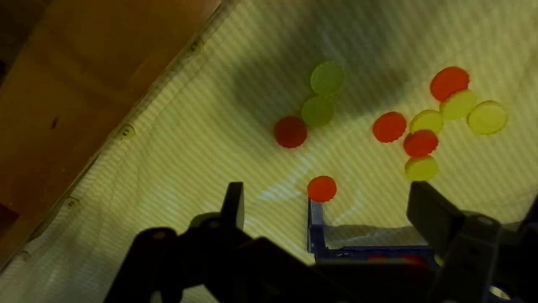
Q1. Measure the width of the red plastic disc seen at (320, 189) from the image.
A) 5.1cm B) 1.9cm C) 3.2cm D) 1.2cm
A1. C)

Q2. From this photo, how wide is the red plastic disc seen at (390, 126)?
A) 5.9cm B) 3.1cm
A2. B)

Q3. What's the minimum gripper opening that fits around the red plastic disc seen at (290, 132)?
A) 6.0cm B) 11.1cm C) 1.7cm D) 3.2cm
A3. D)

